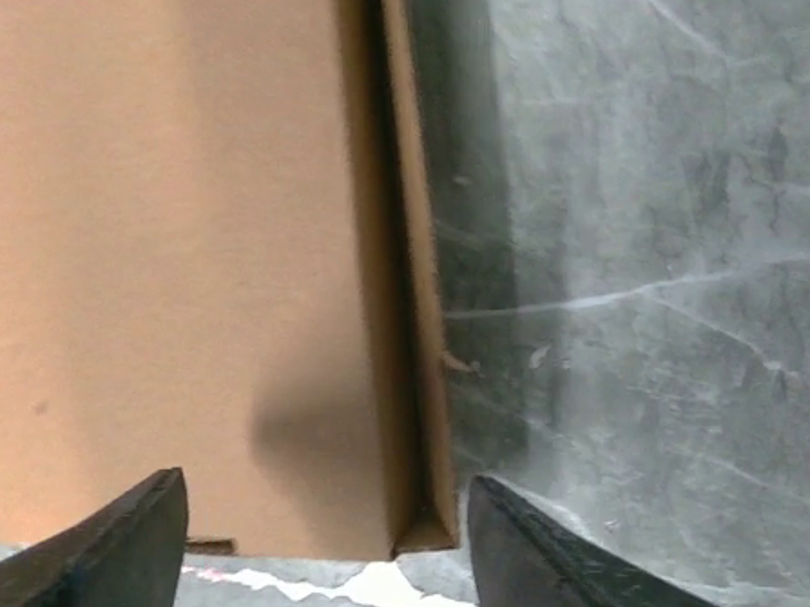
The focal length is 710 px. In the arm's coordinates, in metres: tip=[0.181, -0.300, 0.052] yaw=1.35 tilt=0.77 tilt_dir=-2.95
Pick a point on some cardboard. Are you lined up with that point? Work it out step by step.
Cardboard: at (151, 151)
Spot straight below the gripper: (360, 474)
Error right in the image ≈ -0.048 m
Error up in the image ≈ 0.073 m
Image right, in the arm's axes = (cos(yaw), sin(yaw)) = (cos(1.35), sin(1.35)) = (0.219, 0.976)
Image up, in the arm's axes = (-sin(yaw), cos(yaw)) = (-0.976, 0.219)
Move = error right × image right + error up × image up = -0.048 × (0.219, 0.976) + 0.073 × (-0.976, 0.219) = (-0.082, -0.031) m
Goal = tip + move = (0.181, -0.300) + (-0.082, -0.031) = (0.099, -0.331) m
Length of the move = √((-0.082)² + (-0.031)²) = 0.088 m
Lined up (within 0.02 m)? 0.088 ≥ 0.02, so no
